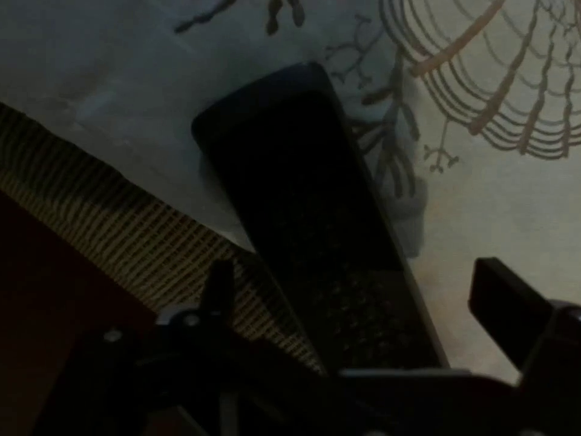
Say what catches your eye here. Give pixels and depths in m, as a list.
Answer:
- black remote [305, 211]: 0.168 m
- white pillow [516, 211]: 0.204 m

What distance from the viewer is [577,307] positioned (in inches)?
4.80

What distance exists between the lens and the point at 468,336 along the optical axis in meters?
0.20

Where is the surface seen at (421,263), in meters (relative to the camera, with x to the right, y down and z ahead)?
(0.056, 0.020, 0.194)

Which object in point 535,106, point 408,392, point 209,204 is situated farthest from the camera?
point 535,106

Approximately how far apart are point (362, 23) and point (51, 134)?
16.3cm

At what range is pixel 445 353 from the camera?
0.20 m

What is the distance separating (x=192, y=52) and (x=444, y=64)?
0.336ft

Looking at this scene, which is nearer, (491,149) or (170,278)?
(491,149)

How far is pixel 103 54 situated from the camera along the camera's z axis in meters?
0.15

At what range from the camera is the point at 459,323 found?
0.20 metres

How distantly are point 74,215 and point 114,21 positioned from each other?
0.14 metres

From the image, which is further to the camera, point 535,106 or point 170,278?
point 170,278

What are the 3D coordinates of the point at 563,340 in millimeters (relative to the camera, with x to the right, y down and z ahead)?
(59, 27, 100)

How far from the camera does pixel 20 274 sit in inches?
19.76

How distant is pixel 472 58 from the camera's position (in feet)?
0.63

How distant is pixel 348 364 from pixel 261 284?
0.269ft

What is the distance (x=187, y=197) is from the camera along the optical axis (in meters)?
0.18
